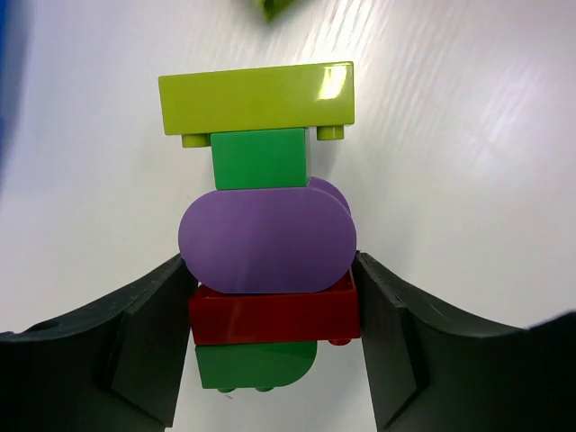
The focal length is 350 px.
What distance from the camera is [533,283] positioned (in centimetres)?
19.7

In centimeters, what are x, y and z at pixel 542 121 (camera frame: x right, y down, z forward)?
(13.0, -4.9, 18.1)

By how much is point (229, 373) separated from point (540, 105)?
0.645ft

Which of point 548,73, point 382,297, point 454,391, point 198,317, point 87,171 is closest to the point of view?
point 454,391

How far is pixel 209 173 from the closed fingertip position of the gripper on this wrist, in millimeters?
77

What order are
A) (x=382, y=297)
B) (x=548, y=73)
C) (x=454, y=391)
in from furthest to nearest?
(x=548, y=73)
(x=382, y=297)
(x=454, y=391)

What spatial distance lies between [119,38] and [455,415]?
0.220 m

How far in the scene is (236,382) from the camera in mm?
134

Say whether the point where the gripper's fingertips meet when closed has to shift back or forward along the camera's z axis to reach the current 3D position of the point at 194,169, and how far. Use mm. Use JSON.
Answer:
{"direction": "forward", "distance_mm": 51}

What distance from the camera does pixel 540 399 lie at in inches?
1.65

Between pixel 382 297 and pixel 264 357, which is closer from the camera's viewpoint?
pixel 382 297

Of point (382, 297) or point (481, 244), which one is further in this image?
point (481, 244)

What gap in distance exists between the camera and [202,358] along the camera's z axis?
13.2cm

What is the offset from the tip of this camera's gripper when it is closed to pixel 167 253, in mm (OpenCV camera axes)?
(-67, 4, 62)

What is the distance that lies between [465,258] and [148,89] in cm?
20.0

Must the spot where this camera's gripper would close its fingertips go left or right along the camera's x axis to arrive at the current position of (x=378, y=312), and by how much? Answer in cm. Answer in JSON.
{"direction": "right", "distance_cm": 3.2}

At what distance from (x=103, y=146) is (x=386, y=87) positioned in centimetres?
16.1

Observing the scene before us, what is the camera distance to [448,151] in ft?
0.615

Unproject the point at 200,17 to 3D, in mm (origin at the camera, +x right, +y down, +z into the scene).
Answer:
(-48, -104, 184)

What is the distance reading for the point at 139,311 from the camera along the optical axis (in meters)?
0.088

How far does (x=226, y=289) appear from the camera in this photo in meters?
0.125

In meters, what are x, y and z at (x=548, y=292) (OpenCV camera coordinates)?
(0.146, 0.043, 0.198)

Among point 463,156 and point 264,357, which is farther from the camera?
point 463,156

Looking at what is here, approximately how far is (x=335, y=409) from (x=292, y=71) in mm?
204

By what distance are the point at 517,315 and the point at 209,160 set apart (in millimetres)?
198

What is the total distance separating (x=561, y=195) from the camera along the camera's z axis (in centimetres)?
18.7

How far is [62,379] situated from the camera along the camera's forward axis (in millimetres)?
59
